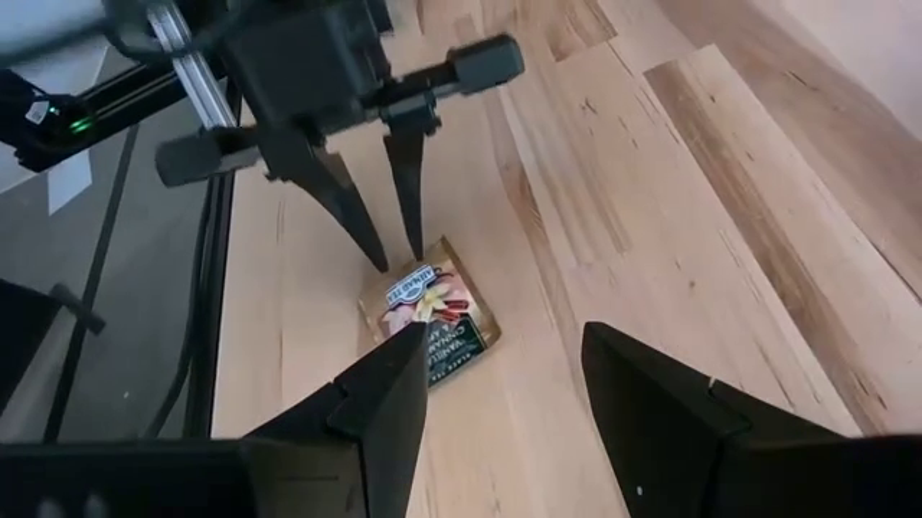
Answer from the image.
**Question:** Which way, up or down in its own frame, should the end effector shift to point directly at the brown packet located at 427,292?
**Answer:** down

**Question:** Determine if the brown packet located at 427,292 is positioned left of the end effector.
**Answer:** yes

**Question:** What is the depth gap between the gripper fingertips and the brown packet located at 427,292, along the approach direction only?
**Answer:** approx. 143 millimeters

